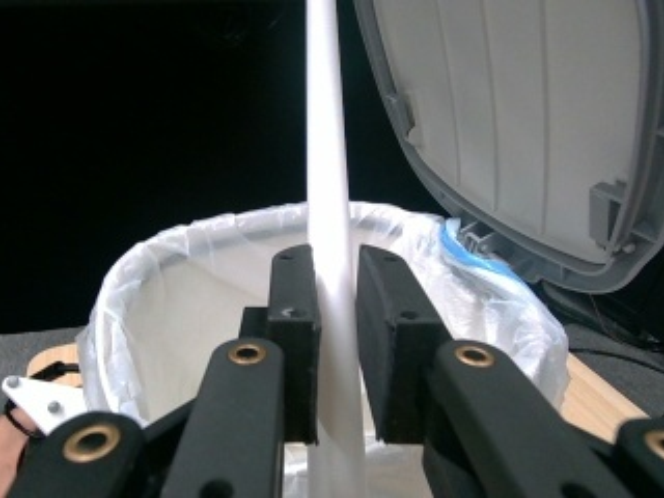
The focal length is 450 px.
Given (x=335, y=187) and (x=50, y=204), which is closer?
(x=335, y=187)

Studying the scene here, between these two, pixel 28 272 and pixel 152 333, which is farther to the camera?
pixel 28 272

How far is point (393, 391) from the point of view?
0.246ft

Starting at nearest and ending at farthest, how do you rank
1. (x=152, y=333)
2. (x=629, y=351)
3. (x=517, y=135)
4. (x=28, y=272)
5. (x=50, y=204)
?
(x=517, y=135), (x=152, y=333), (x=50, y=204), (x=28, y=272), (x=629, y=351)

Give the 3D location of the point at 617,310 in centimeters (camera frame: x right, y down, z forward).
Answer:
(94.1, 20.3, 158.4)

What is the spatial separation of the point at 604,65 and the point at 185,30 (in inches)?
36.91

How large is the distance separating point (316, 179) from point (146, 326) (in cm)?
18.0

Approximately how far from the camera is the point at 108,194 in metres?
1.031

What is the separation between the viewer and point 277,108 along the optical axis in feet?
3.489

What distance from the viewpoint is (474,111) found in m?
0.232

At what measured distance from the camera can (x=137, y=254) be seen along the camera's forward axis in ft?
0.808

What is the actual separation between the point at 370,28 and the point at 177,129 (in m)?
0.832

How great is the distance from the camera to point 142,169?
102.6 cm

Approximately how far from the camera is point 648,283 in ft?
4.813

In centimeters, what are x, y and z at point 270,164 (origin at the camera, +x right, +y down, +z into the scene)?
(-15.6, -21.2, 113.1)

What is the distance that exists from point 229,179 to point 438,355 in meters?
1.097

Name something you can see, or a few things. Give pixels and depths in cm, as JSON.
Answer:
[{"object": "lined bin", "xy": [194, 301], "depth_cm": 29.1}, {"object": "straw", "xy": [328, 187], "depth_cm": 11.7}]

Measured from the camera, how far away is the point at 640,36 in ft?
0.429
